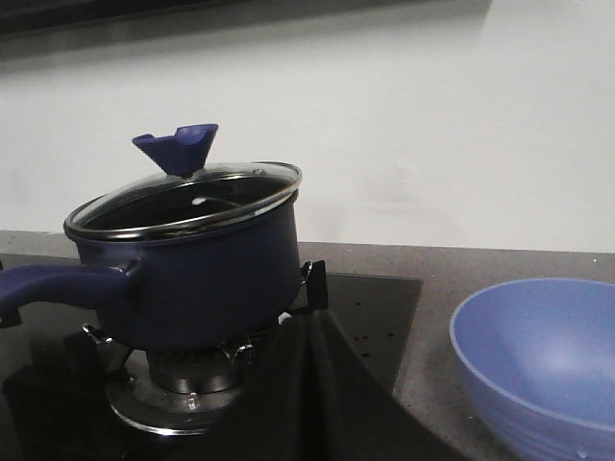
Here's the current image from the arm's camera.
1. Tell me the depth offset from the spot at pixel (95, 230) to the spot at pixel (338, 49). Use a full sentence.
Measured from the camera, the spot at pixel (338, 49) sits behind the spot at pixel (95, 230) by 273 mm.
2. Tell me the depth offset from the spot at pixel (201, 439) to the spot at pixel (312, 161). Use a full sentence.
Measured from the camera, the spot at pixel (312, 161) sits behind the spot at pixel (201, 439) by 550 mm.
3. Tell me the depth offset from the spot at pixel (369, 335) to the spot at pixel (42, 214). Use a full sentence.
Measured from the camera, the spot at pixel (42, 214) sits behind the spot at pixel (369, 335) by 383 mm.
